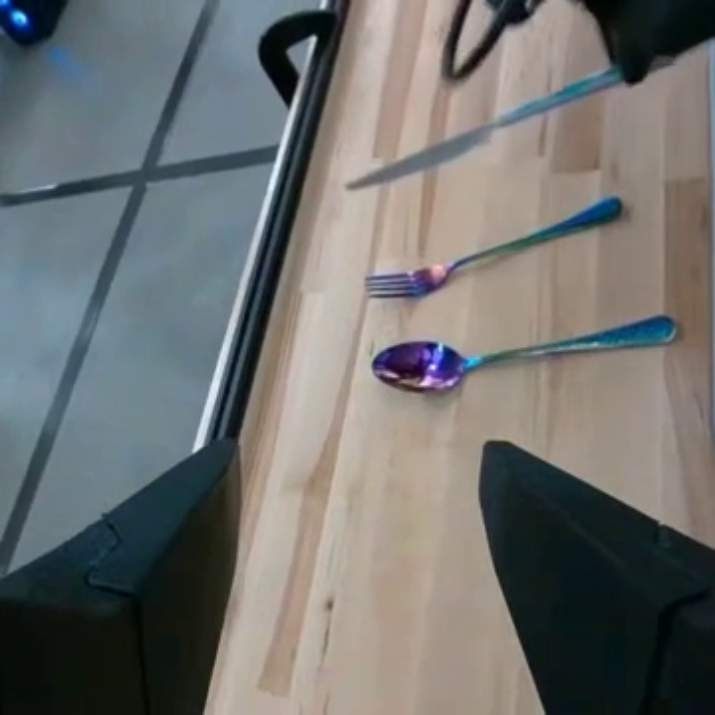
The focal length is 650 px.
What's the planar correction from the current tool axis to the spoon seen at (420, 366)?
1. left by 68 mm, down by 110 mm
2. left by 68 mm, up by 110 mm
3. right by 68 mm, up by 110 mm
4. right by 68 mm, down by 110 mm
4. right by 68 mm, down by 110 mm
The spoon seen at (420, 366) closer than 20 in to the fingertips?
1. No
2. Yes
2. Yes
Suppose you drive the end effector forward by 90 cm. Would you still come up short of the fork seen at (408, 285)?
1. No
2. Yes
1. No
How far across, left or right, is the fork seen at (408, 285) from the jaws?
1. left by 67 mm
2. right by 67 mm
2. right by 67 mm
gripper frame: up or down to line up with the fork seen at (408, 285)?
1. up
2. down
2. down
